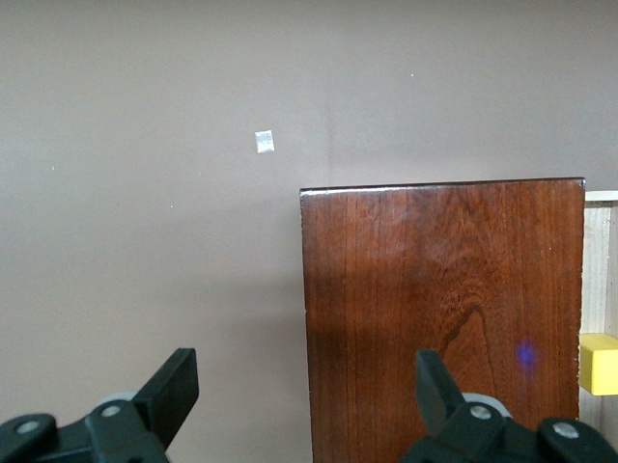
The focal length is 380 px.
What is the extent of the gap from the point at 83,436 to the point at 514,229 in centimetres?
34.3

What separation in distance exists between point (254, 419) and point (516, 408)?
0.381m

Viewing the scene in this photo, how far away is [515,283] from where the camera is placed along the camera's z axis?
0.340 meters

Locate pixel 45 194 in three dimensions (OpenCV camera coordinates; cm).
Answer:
(-39.5, -6.1, 55.1)

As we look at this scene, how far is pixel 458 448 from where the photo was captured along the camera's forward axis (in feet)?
0.290

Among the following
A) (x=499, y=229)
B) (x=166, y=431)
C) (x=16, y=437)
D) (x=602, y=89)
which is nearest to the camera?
(x=16, y=437)

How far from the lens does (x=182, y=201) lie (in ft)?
1.796

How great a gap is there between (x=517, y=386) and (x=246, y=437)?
1.353ft

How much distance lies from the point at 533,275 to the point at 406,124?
28.2cm

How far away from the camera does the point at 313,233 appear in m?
0.338

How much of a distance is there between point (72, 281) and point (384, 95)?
1.766 feet

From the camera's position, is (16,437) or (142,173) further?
(142,173)

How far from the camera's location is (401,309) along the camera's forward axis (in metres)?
0.344

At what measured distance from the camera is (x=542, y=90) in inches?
20.55

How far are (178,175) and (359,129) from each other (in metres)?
0.270

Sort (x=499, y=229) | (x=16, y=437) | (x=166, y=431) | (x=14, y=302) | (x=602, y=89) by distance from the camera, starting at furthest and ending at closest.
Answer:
1. (x=14, y=302)
2. (x=602, y=89)
3. (x=499, y=229)
4. (x=166, y=431)
5. (x=16, y=437)

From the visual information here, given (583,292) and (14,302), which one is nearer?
(583,292)

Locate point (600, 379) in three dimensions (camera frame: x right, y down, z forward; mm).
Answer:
(301, 151, 388)

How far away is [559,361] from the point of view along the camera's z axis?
0.346 metres

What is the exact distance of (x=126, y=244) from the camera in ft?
1.822

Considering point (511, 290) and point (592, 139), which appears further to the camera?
point (592, 139)

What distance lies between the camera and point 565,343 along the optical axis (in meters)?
0.344

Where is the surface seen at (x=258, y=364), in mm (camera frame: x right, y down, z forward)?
(-82, 195, 568)
